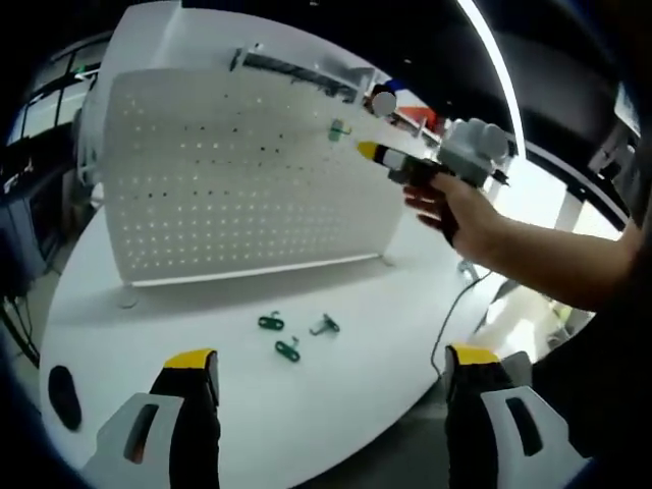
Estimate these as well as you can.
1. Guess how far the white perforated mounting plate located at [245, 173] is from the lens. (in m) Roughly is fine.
0.32 m
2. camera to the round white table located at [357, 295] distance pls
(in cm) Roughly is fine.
48 cm
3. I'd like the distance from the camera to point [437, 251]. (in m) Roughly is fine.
0.90 m
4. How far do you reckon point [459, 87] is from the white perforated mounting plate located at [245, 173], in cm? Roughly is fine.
393 cm
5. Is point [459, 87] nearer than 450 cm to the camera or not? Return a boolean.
true
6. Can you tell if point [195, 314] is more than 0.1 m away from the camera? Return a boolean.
true
